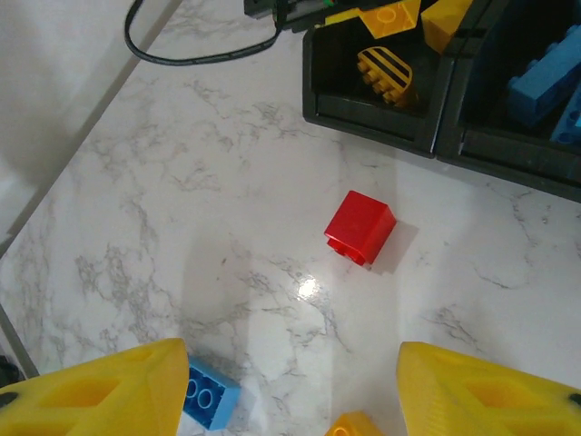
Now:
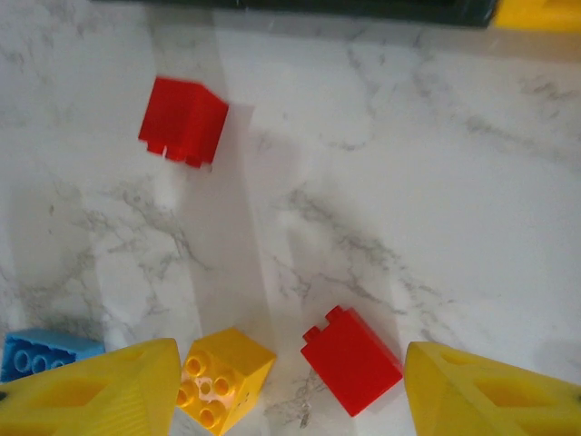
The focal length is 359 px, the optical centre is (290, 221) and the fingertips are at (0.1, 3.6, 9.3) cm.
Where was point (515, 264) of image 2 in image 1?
out of view
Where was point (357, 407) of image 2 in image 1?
out of view
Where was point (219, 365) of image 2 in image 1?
out of view
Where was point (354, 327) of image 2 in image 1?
out of view
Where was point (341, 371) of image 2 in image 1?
out of view
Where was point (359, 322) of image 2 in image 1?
out of view
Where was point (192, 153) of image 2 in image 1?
[363, 254]
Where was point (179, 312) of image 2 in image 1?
[314, 381]
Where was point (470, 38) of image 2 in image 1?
out of view
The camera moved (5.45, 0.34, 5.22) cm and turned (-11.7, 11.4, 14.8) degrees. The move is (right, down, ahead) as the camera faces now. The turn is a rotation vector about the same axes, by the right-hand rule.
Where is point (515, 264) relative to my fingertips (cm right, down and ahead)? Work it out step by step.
In image 1: out of view, so can't triangulate
Depth by eye: about 16.1 cm
Right of the camera = (x - centre x) * depth / focal length = (515 - 290) * 16.1 / 359 = 10.1 cm
Down from the camera = (y - centre y) * depth / focal length = (264 - 221) * 16.1 / 359 = 1.9 cm
Offset = (right, down, depth) - fingertips = (10.1, 1.9, 16.1) - (0.1, 3.6, 9.3) = (10.0, -1.7, 6.8) cm
If I closed now, would that point be between the fingertips? no
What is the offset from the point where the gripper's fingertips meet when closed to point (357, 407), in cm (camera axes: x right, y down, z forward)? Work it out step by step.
In image 1: out of view, so can't triangulate
Depth by eye: about 16.2 cm
Right of the camera = (x - centre x) * depth / focal length = (357 - 290) * 16.2 / 359 = 3.0 cm
Down from the camera = (y - centre y) * depth / focal length = (407 - 221) * 16.2 / 359 = 8.4 cm
Offset = (right, down, depth) - fingertips = (3.0, 8.4, 16.2) - (0.1, 3.6, 9.3) = (2.9, 4.8, 6.9) cm
If I closed now, would that point be between the fingertips? no
